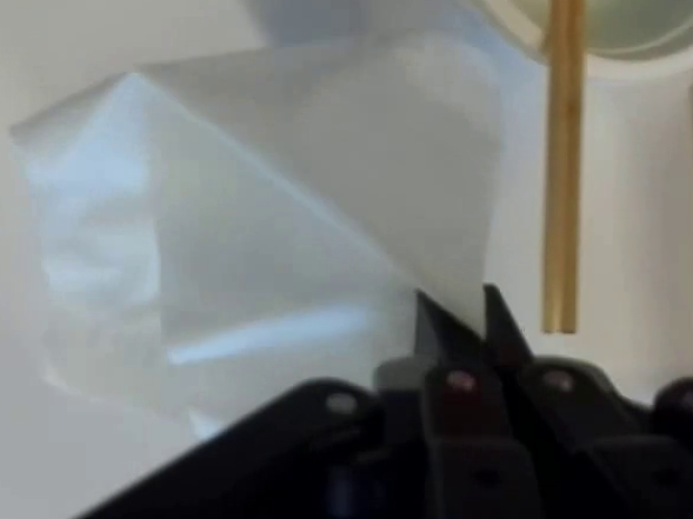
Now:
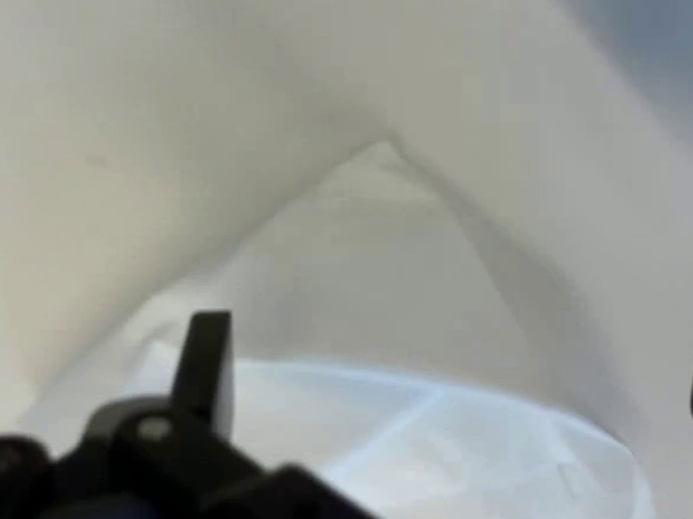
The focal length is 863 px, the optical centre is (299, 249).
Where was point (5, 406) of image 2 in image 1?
out of view
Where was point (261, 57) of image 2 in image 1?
out of view
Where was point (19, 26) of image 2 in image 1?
out of view
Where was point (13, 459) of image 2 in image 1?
on the gripper
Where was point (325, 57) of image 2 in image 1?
out of view
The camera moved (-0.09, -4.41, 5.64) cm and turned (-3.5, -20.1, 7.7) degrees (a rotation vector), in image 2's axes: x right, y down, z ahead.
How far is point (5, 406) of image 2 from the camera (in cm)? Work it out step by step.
In image 1: out of view, so can't triangulate
Depth ~ 21.4 cm
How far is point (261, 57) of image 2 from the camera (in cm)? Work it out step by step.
In image 1: out of view, so can't triangulate
Depth ~ 20.8 cm
